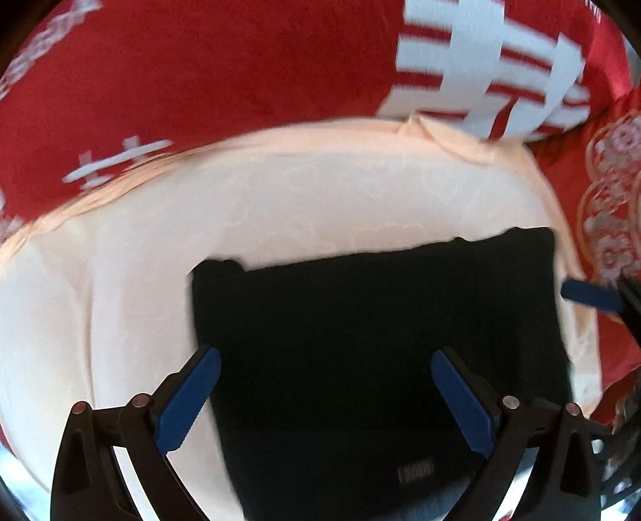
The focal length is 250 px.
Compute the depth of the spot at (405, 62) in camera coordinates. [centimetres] 20.5 cm.
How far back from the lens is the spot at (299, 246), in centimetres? 23.0 cm.
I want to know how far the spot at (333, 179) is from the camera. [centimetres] 25.0 cm.
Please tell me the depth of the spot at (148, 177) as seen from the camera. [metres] 0.261 m.
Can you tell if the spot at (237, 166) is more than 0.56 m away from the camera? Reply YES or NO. NO.
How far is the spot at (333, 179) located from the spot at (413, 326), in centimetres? 17.2 cm.
